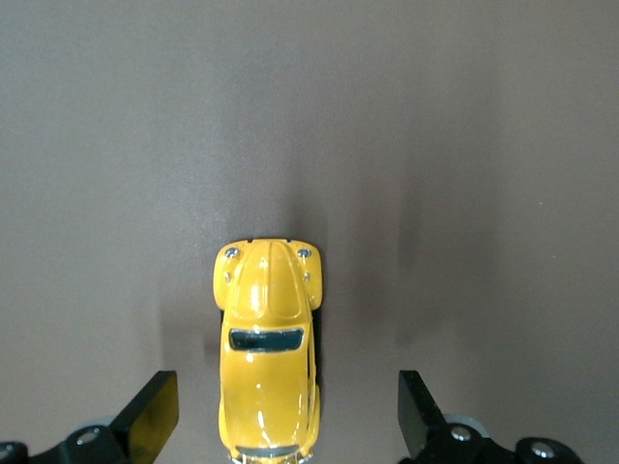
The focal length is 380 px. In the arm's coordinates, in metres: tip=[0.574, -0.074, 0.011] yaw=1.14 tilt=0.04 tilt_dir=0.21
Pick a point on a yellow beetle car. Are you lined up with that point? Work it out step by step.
Yellow beetle car: at (266, 353)
Spot straight below the gripper: (288, 377)
Gap right in the image ≈ -0.009 m
Gap up in the image ≈ 0.017 m
Image right, in the arm's axes = (cos(yaw), sin(yaw)) = (cos(1.14), sin(1.14)) = (0.418, 0.909)
Image up, in the arm's axes = (-sin(yaw), cos(yaw)) = (-0.909, 0.418)
Move = gap right × image right + gap up × image up = -0.009 × (0.418, 0.909) + 0.017 × (-0.909, 0.418) = (-0.019, -0.001) m
Target = tip + move = (0.574, -0.074) + (-0.019, -0.001) = (0.555, -0.075) m
Distance to move = √((-0.019)² + (-0.001)²) = 0.019 m
Lined up (within 0.02 m)? 0.019 < 0.02, so yes
